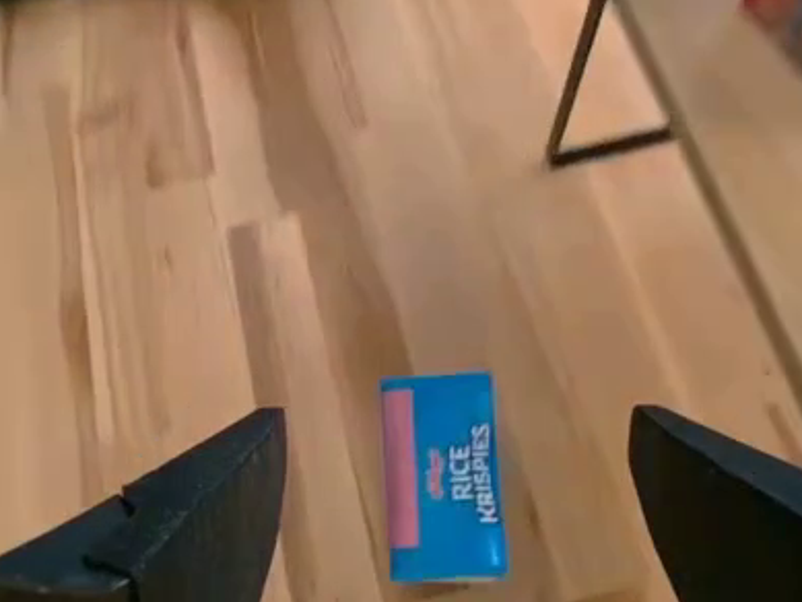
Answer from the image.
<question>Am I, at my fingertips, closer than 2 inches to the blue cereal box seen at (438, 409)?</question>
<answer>nope</answer>
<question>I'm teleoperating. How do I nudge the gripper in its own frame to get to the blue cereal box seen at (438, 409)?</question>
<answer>right 0.1 inches, then down 2.3 inches, then forward 4.6 inches</answer>
